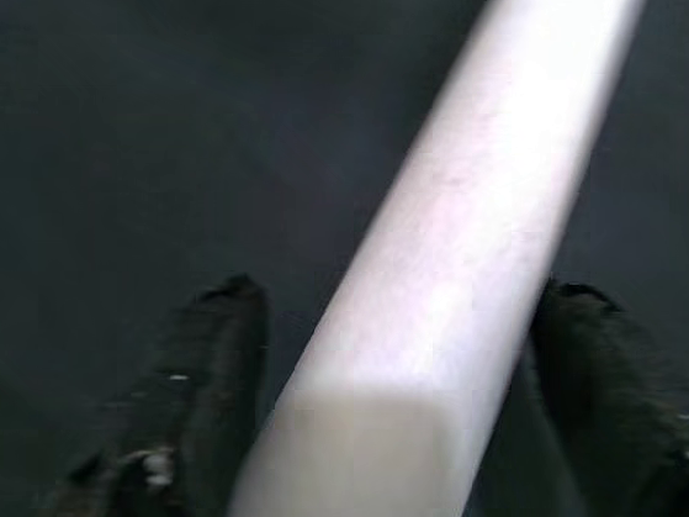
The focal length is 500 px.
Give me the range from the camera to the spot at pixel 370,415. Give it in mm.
I'd say 79 millimetres.

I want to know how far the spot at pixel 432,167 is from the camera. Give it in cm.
9.7 centimetres, roughly.

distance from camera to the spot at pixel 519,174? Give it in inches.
3.7 inches from the camera.

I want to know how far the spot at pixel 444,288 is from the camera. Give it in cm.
8.5 centimetres.

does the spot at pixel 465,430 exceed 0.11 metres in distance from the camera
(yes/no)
no

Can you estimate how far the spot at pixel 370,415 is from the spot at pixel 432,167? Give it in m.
It comes to 0.048 metres.

